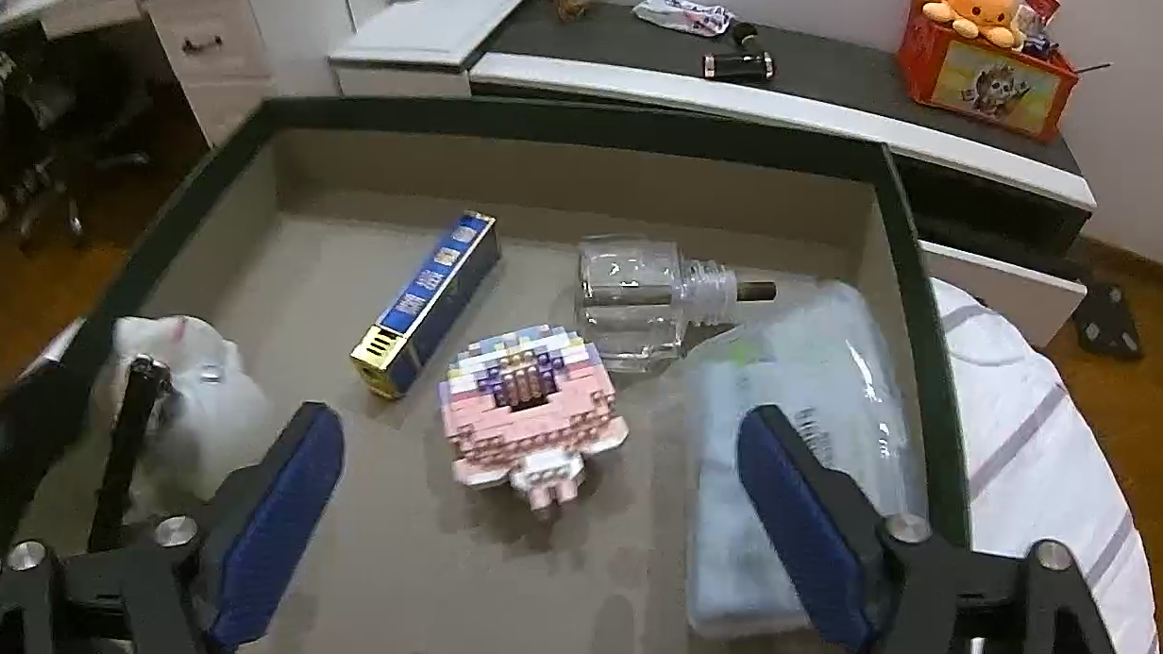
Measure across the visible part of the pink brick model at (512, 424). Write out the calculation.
Actual span ≈ 5.1 cm
Edges: (450, 444), (615, 393)
Apparent span = √((615 - 450)² + (444 - 393)²) = 173 px
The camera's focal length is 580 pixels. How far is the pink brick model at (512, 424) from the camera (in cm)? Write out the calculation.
Distance = focal length · actual span / apparent span = 580 · 5.1 / 173 = 17.1 cm
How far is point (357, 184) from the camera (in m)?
0.271
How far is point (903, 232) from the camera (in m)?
0.173
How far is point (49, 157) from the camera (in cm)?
124.6
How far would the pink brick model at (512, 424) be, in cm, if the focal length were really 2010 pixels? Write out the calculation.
Distance = focal length · actual span / apparent span = 2010 · 5.1 / 173 = 59.3 cm
